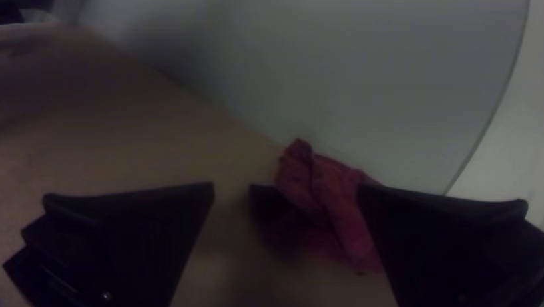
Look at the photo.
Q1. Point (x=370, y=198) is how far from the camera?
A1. approximately 9.1 cm

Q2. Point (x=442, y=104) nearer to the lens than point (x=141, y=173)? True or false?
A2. false

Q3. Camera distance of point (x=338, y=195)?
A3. approximately 30.9 cm

